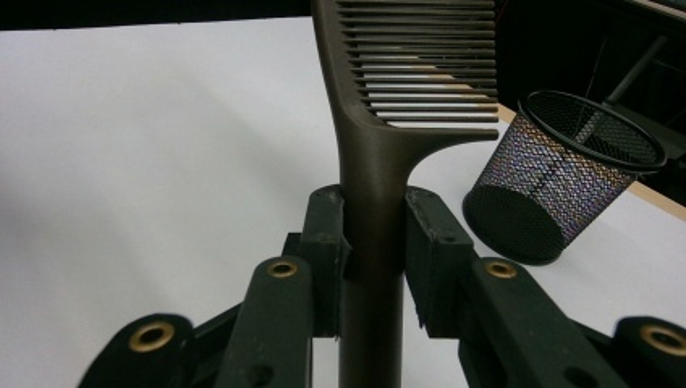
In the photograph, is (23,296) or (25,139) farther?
(25,139)

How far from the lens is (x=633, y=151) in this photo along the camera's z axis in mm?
224

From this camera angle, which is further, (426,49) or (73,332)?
(73,332)

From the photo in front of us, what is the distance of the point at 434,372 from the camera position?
0.18m

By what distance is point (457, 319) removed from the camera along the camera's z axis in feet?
0.23

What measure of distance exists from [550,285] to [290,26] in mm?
464

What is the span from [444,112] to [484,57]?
0.056 feet

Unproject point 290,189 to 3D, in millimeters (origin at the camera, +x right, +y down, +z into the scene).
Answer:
(-38, -3, 262)

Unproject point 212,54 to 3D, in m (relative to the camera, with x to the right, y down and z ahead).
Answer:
(-0.146, -0.158, 0.396)

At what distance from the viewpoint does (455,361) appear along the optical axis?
0.625 ft

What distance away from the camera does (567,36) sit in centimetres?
137.7

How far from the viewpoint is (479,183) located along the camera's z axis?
0.27 m

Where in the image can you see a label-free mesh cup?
[557,177]

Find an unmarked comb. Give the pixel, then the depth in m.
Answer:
[372,162], 0.081 m

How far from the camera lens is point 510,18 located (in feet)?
5.03

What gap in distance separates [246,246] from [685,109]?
5.444ft

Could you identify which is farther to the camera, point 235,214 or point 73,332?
point 235,214

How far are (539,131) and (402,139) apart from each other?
169 mm

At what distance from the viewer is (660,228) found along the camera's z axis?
32.9 cm
